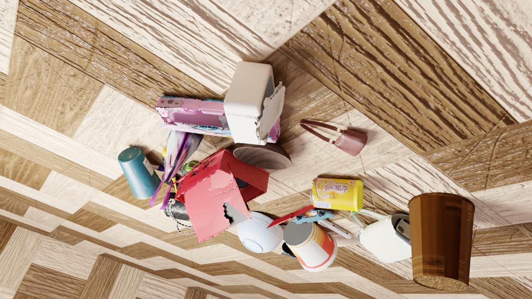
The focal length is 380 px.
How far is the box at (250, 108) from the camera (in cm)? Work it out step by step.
Opposite edges: (254, 62), (254, 144)
Physical size: about 12.7 cm
Size in the image = 144 - 62 = 82 px
Depth = focal length * physical size / size in the image = 380 * 12.7 / 82 = 58.9 cm
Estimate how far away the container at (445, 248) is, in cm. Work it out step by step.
Opposite edges: (442, 192), (443, 290)
Physical size: about 20.3 cm
Size in the image = sqrt((443 - 442)^2 + (290 - 192)^2) = 98 px
Depth = focal length * physical size / size in the image = 380 * 20.3 / 98 = 78.7 cm
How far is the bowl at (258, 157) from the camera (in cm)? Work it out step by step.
Opposite edges: (234, 156), (289, 156)
Physical size: about 11.1 cm
Size in the image = 289 - 234 = 55 px
Depth = focal length * physical size / size in the image = 380 * 11.1 / 55 = 76.7 cm
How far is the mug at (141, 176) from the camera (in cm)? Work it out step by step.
Opposite edges: (128, 147), (151, 196)
Physical size: about 13.6 cm
Size in the image = sqrt((151 - 128)^2 + (196 - 147)^2) = 54 px
Depth = focal length * physical size / size in the image = 380 * 13.6 / 54 = 95.7 cm
